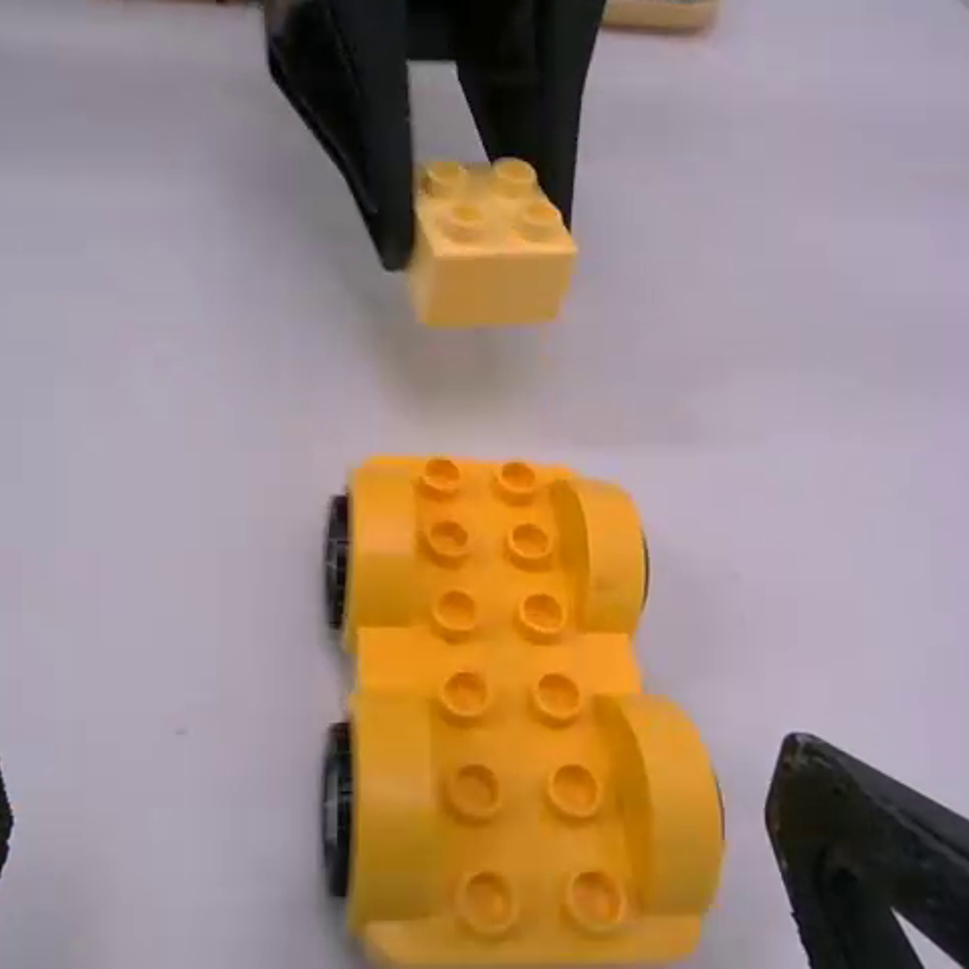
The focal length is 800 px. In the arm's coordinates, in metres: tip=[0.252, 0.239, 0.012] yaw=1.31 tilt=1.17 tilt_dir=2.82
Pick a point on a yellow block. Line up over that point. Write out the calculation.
Yellow block: pixel (491, 263)
Going straight down, the gripper lands at: (362, 850)
Error right in the picture ≈ 0.022 m
Error up in the picture ≈ 0.111 m
Picture right, in the arm's axes = (cos(yaw), sin(yaw)) = (cos(1.31), sin(1.31)) = (0.258, 0.966)
Picture up, in the arm's axes = (-sin(yaw), cos(yaw)) = (-0.966, 0.258)
Move = error right × picture right + error up × picture up = 0.022 × (0.258, 0.966) + 0.111 × (-0.966, 0.258) = (-0.102, 0.050) m
Goal = tip + move = (0.252, 0.239) + (-0.102, 0.050) = (0.150, 0.289) m
Distance to move = √((-0.102)² + 0.050²) = 0.114 m
Already lined up (within 0.02 m)? 0.114 ≥ 0.02, so no
